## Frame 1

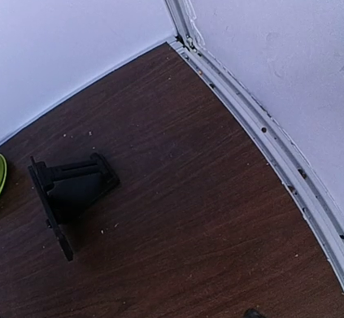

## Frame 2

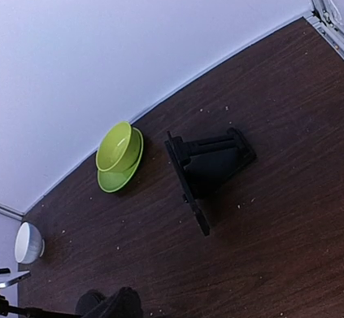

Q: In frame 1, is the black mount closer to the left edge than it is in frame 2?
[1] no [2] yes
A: 2
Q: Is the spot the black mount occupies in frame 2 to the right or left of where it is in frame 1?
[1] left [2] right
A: 2
